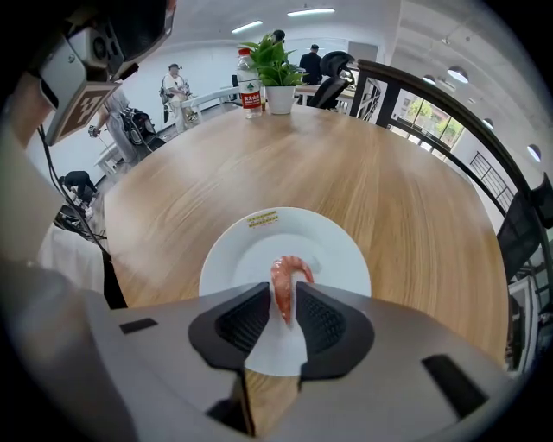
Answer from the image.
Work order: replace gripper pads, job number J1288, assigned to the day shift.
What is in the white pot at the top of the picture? It is a leafy green plant.
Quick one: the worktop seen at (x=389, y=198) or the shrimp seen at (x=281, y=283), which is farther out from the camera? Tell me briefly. That's the worktop.
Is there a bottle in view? Yes, there is.
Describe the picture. A gripper reaches toward a pink shrimp on a white plate on a round wooden table, with a bottle, a potted plant and people in the room behind.
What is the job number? The job number is J1288.
